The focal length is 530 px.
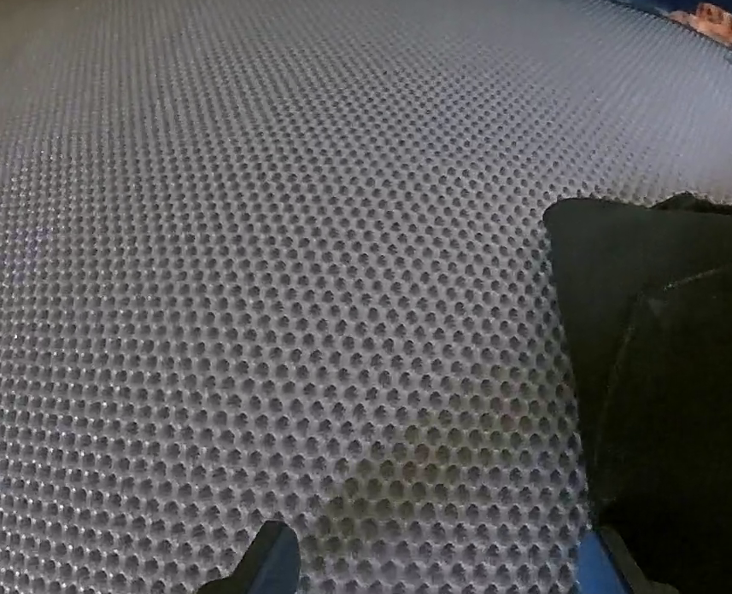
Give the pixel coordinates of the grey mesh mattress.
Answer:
[176, 283]

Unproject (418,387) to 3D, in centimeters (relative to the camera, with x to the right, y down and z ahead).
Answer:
(1.5, 2.7, 15.5)

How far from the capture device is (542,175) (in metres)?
0.215

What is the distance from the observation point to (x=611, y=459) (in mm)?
129

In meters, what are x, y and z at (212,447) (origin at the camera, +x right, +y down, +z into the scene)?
(-0.045, 0.042, 0.143)

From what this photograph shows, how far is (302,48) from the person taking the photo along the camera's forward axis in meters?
0.270

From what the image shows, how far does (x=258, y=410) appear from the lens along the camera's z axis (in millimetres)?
152

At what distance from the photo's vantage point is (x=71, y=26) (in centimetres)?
31.2

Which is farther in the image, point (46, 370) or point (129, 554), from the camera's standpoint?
point (46, 370)

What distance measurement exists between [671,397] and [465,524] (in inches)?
2.69

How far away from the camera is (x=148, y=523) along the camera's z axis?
129 mm

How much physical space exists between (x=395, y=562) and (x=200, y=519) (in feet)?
0.180

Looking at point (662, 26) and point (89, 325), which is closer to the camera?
point (89, 325)

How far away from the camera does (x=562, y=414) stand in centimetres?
15.2

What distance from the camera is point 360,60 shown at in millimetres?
263

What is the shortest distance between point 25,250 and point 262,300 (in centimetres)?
11.2

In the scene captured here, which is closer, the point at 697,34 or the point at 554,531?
the point at 554,531

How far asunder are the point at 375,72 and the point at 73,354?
0.193 metres
